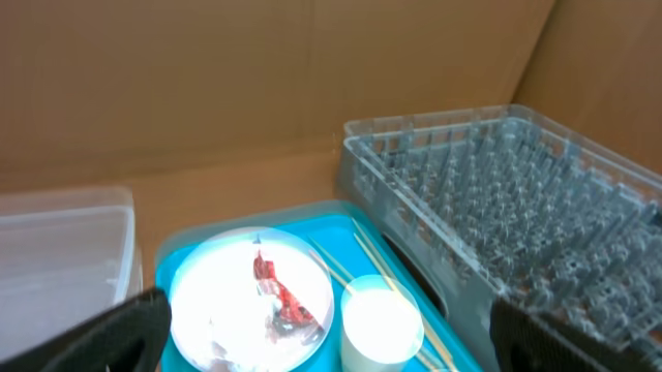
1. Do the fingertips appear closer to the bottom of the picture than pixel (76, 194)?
Yep.
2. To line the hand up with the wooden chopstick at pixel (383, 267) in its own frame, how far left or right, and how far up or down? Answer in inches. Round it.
To center the wooden chopstick at pixel (383, 267) on the tool axis, the gripper moves 3 in to the right and 10 in down.
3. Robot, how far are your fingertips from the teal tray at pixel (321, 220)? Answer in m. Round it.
Around 0.44 m to the teal tray at pixel (321, 220).
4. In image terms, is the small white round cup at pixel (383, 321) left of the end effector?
nope
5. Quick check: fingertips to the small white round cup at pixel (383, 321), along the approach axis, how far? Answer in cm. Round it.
16 cm in the pointing direction.
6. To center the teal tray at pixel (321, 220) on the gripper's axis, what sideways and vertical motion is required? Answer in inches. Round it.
To line the gripper up with the teal tray at pixel (321, 220) in its own frame, it should move 1 in to the left and 8 in down.
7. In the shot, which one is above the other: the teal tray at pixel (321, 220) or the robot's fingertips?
In the shot, the teal tray at pixel (321, 220) is above the robot's fingertips.
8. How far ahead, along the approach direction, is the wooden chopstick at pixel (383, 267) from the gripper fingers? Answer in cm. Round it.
31 cm more.
